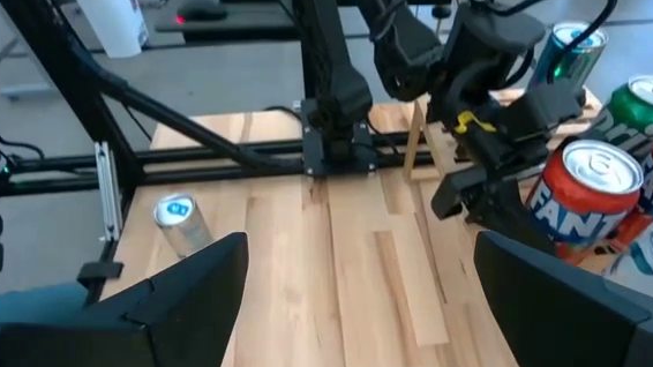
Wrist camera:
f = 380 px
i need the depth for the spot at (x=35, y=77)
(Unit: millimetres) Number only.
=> 2285
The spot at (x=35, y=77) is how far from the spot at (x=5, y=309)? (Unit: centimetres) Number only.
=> 235.1
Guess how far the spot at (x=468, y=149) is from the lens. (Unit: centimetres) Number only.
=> 36.0
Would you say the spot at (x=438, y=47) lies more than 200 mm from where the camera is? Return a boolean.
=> True
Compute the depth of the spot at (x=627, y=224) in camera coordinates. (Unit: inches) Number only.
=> 13.3
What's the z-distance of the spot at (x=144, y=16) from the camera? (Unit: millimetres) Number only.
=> 2703
